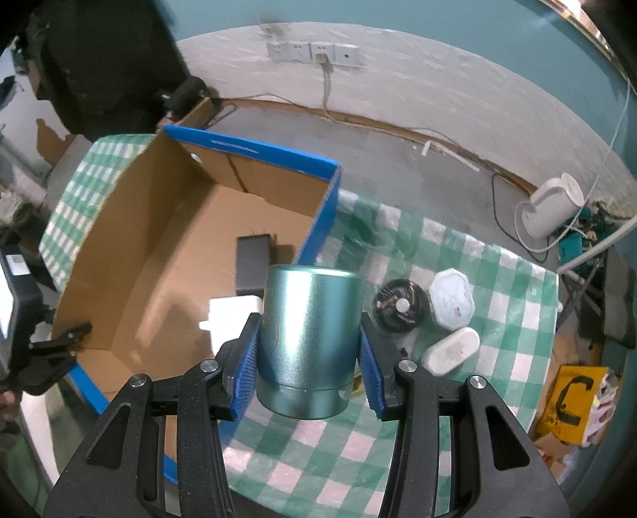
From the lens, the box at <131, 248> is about 26.3 centimeters away.
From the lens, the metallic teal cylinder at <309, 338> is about 8.9 centimeters away.
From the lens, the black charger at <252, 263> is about 24.6 centimeters away.
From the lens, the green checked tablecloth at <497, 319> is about 23.9 centimeters away.
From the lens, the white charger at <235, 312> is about 21.5 centimeters away.
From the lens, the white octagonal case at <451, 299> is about 24.2 centimeters away.
